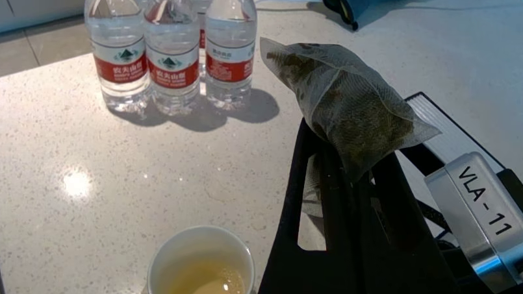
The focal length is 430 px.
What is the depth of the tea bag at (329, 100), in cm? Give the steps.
Actual size ≈ 2.4 cm
Endpoints: (305, 119), (372, 69)
Apparent size = √((372 − 305)² + (119 − 69)²) = 84 px
Distance from the camera = focal length × actual size ÷ apparent size = 430 × 2.4 ÷ 84 = 12.3 cm
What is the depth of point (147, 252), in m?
0.460
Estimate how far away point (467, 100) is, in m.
0.686
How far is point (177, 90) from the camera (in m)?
0.529
